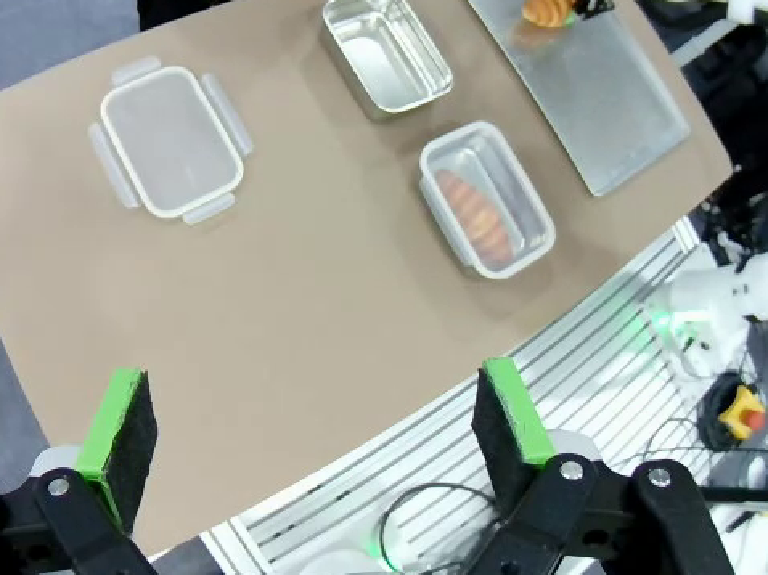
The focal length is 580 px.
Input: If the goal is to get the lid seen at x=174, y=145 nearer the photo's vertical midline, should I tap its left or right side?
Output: left
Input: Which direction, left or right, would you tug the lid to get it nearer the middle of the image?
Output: right
